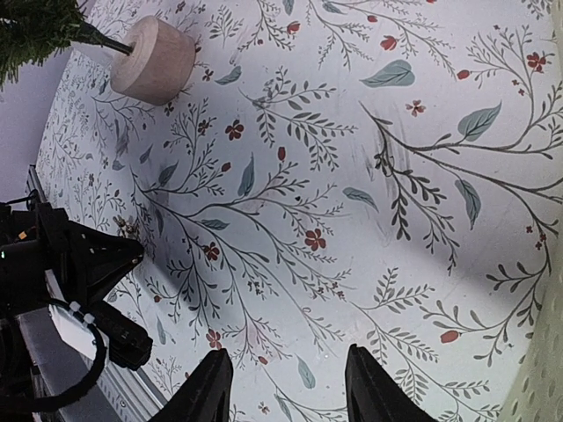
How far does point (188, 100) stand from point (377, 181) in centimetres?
18.5

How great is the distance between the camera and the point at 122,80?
234 millimetres

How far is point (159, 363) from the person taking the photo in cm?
26.4

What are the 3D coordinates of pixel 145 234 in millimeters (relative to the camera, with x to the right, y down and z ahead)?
(-136, 25, 275)

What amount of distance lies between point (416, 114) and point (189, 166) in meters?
0.182

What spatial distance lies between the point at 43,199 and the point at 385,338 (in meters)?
0.634

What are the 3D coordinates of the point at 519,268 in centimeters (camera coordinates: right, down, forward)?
(12.8, 3.2, 12.5)

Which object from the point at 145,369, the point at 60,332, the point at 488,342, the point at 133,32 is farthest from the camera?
the point at 145,369

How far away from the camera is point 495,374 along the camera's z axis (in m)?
0.125

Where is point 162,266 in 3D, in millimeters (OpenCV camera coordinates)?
(-112, 54, 261)

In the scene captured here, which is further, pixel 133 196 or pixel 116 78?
pixel 133 196

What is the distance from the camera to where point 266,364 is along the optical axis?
0.201 m

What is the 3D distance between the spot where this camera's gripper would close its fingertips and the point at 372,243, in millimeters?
97

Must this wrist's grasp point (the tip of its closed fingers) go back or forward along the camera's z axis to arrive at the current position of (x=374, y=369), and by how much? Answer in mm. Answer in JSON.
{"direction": "back", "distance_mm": 20}

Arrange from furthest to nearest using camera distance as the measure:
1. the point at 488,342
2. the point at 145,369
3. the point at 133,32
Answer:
the point at 145,369 > the point at 133,32 > the point at 488,342

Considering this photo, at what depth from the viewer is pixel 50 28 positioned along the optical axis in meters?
0.149

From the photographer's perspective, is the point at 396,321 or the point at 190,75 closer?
the point at 396,321

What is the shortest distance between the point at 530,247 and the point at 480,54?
0.381 ft

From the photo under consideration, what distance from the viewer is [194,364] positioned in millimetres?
238

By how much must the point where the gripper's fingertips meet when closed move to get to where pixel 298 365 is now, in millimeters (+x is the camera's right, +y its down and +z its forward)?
(10, 56, 95)

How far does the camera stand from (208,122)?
238 millimetres

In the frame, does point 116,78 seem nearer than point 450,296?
No

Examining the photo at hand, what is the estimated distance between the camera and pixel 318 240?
18.6 centimetres

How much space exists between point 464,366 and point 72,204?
0.503 m

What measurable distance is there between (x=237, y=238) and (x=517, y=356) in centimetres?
20.3

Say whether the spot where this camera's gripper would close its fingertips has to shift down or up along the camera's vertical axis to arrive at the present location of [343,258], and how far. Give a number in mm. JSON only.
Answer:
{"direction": "up", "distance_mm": 22}

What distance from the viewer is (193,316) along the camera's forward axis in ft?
0.783
